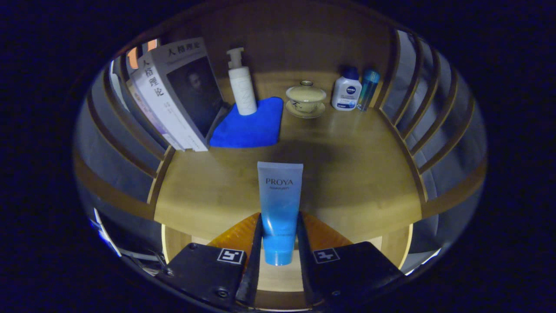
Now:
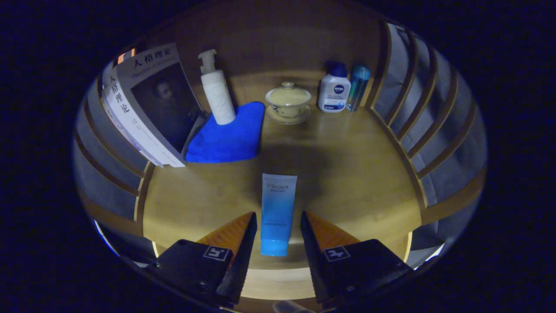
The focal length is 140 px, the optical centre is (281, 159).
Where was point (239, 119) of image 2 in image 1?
[260, 111]
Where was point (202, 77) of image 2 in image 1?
[230, 71]
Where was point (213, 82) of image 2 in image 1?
[240, 77]
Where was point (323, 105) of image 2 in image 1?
[336, 103]
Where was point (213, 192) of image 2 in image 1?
[234, 174]
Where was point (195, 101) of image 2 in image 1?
[219, 93]
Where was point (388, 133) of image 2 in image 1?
[393, 132]
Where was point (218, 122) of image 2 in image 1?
[240, 113]
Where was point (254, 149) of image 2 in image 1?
[275, 137]
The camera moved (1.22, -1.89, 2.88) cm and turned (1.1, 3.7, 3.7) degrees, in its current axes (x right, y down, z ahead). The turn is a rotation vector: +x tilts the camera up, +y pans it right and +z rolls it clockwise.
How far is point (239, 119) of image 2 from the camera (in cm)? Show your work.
Match in image 1: (260, 111)
Lens distortion: too large to triangulate
Depth ≈ 26.2 cm
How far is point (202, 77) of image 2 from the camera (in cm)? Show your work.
Match in image 1: (230, 71)
Lens distortion: too large to triangulate
Depth ≈ 17.0 cm
